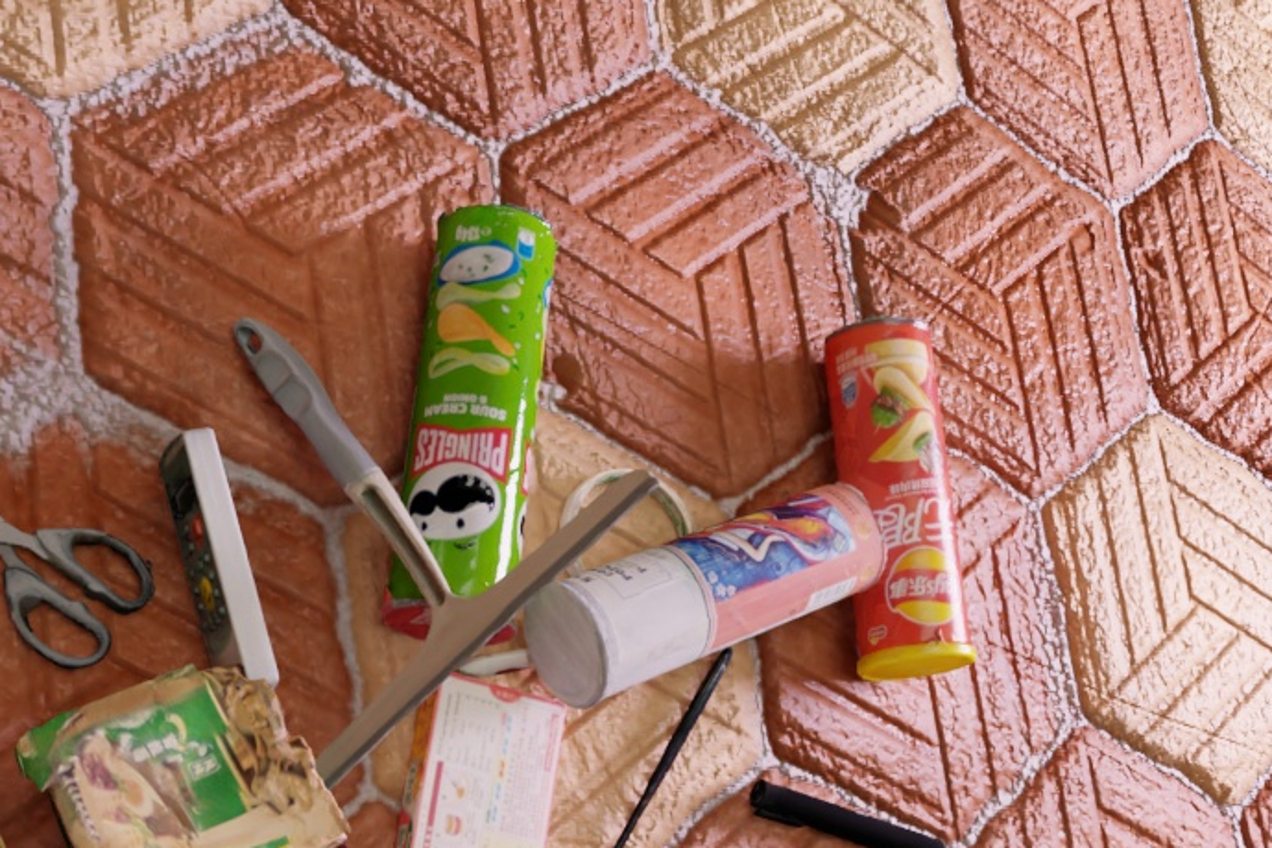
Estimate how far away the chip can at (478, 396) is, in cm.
91.7
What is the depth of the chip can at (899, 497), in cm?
104.3
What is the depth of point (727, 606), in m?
0.91
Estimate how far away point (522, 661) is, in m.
0.95
